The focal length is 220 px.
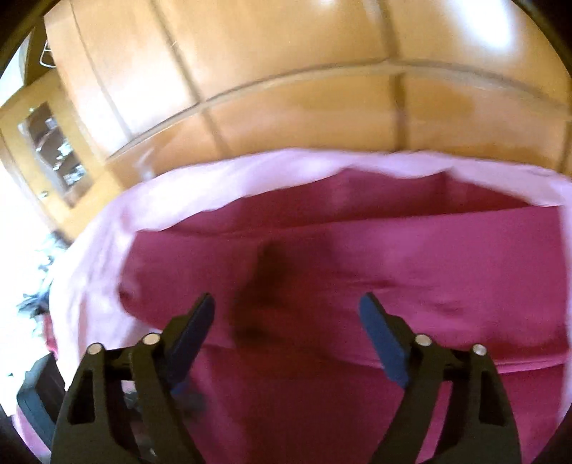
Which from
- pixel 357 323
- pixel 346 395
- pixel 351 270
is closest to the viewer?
pixel 346 395

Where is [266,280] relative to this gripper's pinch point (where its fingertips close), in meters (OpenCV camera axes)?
(-0.019, 0.001, 0.068)

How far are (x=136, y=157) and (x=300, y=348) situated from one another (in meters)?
0.813

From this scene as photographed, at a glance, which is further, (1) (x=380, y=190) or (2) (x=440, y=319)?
(1) (x=380, y=190)

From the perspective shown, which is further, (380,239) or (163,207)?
(163,207)

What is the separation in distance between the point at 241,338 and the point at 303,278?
0.077m

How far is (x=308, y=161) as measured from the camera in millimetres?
320

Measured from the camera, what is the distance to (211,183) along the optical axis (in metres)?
0.381

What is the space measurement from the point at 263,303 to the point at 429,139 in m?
0.361

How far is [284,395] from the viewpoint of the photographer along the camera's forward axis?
5.29 inches

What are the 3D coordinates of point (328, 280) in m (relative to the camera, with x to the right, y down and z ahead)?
(0.035, 0.035, 0.184)

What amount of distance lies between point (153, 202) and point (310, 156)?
371 mm

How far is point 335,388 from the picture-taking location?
129mm

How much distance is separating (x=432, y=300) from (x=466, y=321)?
0.038m

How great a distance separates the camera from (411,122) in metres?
0.280

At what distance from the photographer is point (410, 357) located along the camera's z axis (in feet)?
0.202

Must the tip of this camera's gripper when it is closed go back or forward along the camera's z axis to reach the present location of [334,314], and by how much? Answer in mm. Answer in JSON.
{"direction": "forward", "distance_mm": 36}

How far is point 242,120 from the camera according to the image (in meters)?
0.404

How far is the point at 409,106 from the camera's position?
0.851 ft

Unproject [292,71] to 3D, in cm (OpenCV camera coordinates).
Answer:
(1.0, -27.7, 28.5)

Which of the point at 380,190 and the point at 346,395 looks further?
the point at 380,190

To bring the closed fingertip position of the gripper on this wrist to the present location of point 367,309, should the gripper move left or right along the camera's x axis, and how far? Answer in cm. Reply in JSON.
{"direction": "right", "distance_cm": 3.8}

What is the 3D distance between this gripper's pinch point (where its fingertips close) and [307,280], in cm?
6.4

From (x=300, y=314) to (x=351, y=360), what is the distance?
0.057 m

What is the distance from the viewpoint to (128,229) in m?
0.416

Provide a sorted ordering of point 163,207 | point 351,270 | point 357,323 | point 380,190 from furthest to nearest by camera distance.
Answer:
point 163,207
point 380,190
point 351,270
point 357,323

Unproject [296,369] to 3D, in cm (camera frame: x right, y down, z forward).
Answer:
(0.7, 9.9, 14.6)
